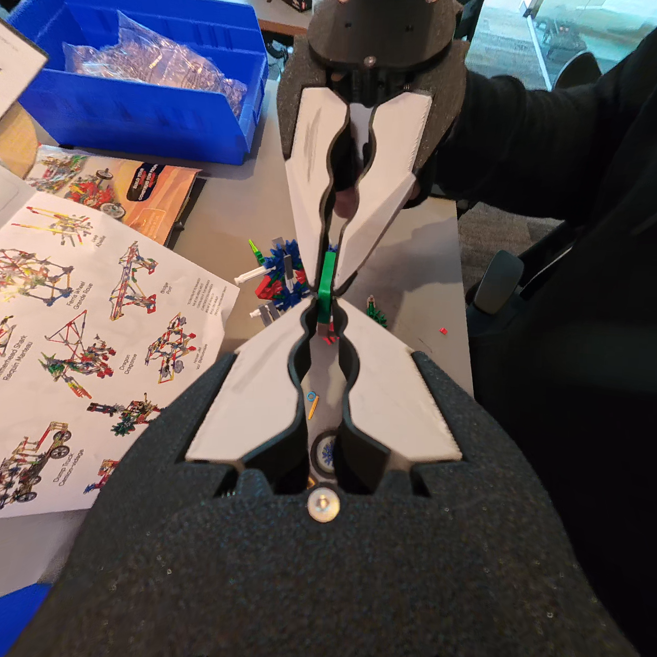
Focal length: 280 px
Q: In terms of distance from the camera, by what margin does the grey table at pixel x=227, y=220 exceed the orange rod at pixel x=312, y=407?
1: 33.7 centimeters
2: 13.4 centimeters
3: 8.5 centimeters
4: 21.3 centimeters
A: 3
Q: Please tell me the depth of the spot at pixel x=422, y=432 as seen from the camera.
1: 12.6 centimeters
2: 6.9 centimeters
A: 2
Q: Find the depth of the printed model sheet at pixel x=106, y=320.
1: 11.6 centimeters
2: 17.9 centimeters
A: 2
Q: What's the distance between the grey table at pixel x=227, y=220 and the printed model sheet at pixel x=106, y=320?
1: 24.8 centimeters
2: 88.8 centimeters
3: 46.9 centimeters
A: 1
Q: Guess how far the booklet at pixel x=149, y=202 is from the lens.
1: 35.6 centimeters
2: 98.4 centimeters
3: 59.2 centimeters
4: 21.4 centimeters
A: 1
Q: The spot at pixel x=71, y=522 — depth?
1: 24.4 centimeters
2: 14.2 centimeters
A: 1
